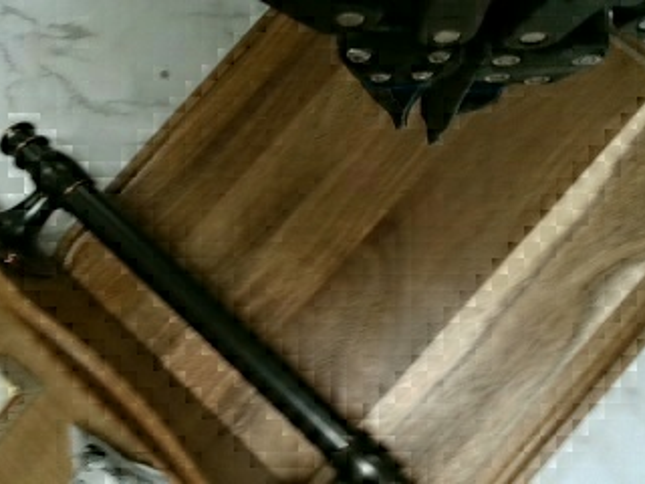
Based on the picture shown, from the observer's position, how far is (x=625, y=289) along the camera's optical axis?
37.4cm

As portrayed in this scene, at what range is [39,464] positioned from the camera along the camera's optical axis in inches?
14.58

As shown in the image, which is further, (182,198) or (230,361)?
(182,198)

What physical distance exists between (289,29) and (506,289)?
0.739 ft

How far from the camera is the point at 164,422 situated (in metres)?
0.31

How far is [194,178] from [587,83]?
0.847ft

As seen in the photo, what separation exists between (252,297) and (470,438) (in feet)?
0.51

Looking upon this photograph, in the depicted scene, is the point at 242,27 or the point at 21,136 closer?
the point at 21,136

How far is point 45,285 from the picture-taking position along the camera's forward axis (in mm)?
344

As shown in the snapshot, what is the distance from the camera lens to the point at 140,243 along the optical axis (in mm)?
338

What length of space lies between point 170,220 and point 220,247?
0.131 ft

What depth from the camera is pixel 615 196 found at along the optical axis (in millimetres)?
382

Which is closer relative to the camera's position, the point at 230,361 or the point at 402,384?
the point at 230,361

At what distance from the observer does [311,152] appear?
408 mm

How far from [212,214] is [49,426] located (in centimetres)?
16.3

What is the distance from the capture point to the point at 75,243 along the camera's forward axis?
0.41m

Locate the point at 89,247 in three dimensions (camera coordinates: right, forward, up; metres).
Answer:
(-0.153, 0.404, -0.003)

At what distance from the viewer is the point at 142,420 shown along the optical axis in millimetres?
303

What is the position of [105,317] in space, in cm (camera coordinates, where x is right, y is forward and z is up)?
(-13.3, 37.8, -4.6)

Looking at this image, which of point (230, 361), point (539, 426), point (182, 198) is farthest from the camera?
point (182, 198)

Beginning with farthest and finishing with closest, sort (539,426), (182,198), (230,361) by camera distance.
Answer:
1. (182,198)
2. (539,426)
3. (230,361)

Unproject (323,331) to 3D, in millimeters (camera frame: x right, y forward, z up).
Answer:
(1, 386, -56)

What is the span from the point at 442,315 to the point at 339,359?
0.223ft
